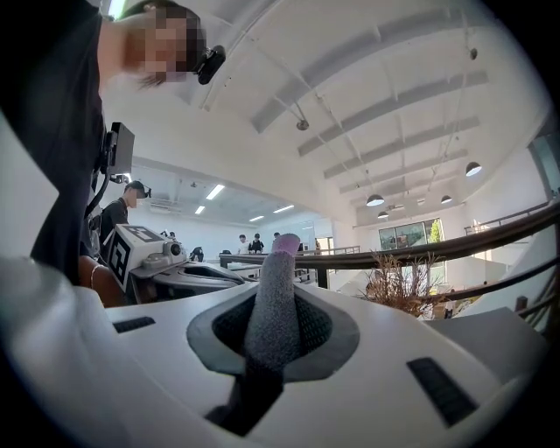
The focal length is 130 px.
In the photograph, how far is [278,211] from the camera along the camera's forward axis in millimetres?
5976

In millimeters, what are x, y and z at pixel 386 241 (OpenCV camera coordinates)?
(5481, 1135, 5444)

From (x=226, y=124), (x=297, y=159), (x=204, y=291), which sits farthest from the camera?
(x=297, y=159)

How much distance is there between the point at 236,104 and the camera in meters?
2.005

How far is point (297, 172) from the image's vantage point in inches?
140.71

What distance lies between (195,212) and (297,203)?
17.029 feet

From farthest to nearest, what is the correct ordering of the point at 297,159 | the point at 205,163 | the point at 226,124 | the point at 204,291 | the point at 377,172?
the point at 377,172 > the point at 297,159 > the point at 226,124 > the point at 205,163 > the point at 204,291

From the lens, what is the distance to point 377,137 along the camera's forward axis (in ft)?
9.337

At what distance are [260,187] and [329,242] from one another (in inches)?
154.07

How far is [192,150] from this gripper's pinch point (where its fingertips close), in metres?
2.283

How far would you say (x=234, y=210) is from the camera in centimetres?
669.0

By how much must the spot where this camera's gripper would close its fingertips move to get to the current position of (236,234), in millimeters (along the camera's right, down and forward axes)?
(-2063, 729, 6674)

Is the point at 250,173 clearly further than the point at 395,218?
No

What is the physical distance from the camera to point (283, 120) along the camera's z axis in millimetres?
2380

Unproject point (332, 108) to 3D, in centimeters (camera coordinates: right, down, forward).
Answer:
(120.8, -240.2, 224.2)

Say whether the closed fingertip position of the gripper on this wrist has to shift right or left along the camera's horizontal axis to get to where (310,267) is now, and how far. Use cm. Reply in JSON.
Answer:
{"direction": "right", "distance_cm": 21.4}

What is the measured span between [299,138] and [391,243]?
6431 millimetres

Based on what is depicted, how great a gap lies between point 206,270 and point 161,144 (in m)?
2.180

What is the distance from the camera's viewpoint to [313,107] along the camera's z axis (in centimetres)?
224.8

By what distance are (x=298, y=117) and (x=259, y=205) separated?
4.727m

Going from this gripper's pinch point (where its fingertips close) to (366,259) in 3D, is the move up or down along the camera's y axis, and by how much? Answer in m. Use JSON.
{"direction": "down", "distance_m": 0.136}

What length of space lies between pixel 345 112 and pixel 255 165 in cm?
240.0

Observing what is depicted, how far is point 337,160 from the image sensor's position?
13.028ft

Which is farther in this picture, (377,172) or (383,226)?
(383,226)

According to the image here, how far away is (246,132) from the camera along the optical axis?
243.9cm

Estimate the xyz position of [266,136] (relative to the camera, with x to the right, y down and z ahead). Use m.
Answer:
(-0.228, -1.968, 2.838)

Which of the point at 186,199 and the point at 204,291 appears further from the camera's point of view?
the point at 186,199
